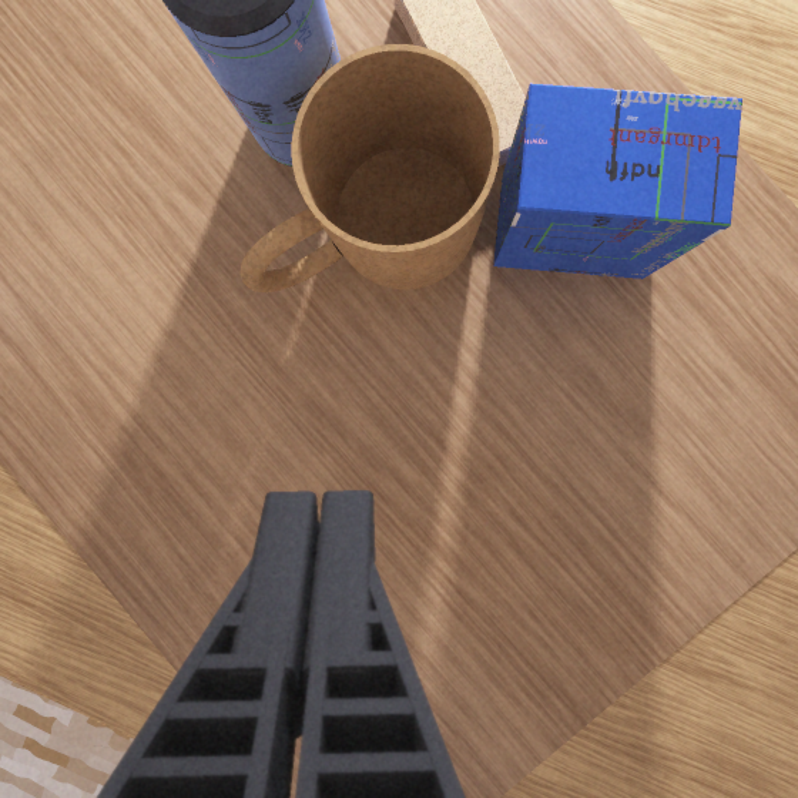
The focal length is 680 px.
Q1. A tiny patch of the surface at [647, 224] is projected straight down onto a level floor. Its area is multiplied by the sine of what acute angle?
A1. Roughly 2°

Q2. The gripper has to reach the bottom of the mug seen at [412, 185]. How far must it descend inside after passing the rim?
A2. Roughly 91mm

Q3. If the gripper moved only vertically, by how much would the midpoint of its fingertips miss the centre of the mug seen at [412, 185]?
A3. Roughly 113mm

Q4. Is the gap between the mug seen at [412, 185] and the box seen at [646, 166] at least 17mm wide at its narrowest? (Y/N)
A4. N

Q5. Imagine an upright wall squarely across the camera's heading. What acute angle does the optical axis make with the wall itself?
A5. Roughly 3°

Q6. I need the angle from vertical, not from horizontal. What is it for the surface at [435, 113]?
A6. Roughly 1°

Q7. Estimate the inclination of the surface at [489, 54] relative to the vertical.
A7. Roughly 90°

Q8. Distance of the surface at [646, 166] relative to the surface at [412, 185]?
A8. Roughly 133mm

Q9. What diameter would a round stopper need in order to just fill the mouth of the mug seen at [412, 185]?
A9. Roughly 73mm

